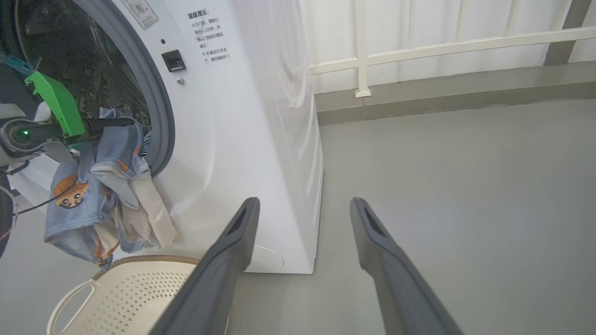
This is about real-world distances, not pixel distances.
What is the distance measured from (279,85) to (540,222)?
1.945 feet

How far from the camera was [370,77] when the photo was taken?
995mm

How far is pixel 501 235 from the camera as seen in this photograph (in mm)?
451

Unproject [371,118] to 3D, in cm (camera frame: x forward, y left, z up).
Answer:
(91.5, -29.6, 19.2)

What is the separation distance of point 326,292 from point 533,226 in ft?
1.461

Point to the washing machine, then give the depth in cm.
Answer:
[242,139], 27.3 cm

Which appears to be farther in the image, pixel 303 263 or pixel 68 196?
pixel 303 263

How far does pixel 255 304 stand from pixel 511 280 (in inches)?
18.44

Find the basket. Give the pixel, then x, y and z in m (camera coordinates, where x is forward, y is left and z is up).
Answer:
[139, 289], at (0.473, 0.334, -0.260)

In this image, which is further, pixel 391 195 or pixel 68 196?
pixel 391 195

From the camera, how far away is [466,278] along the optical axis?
0.405 m

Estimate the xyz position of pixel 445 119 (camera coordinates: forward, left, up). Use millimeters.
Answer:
(805, -529, 168)

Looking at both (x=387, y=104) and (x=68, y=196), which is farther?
(x=387, y=104)

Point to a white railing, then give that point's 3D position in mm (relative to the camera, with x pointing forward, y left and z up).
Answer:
(442, 47), at (832, -539, 446)

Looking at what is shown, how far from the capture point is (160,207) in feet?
1.192

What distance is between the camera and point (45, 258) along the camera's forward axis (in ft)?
2.182

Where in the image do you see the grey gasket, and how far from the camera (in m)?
[156, 98], 0.272 m

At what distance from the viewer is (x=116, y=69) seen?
593 mm

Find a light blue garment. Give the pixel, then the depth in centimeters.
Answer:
(102,195), 30.0 centimeters

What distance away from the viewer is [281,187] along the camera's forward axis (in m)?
0.311

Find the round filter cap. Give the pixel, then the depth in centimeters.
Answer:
(267,257), 43.2 centimeters

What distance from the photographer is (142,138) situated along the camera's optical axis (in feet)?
1.111

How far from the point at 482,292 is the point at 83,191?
2.083 feet
